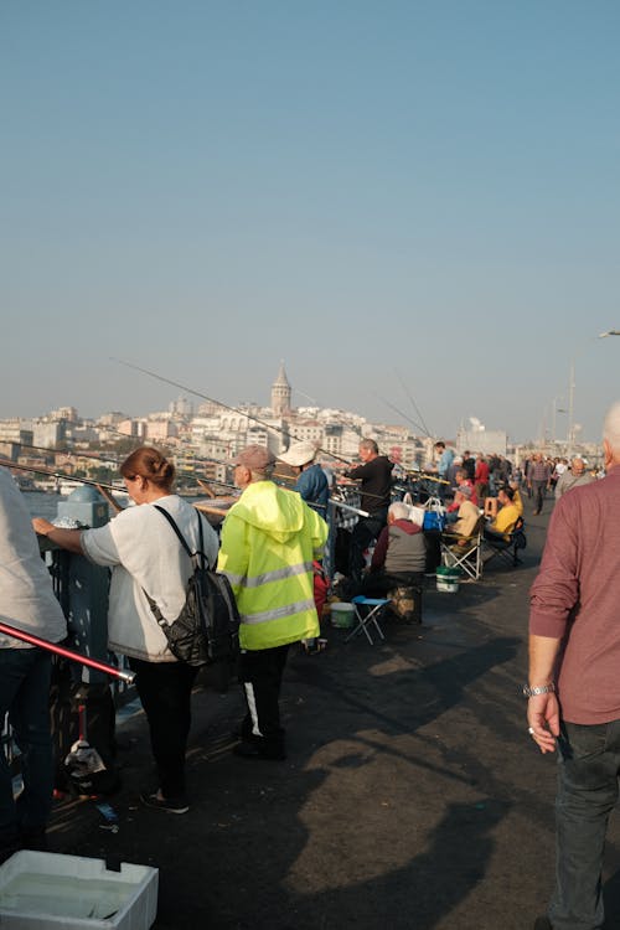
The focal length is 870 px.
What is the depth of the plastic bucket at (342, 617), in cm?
877.3
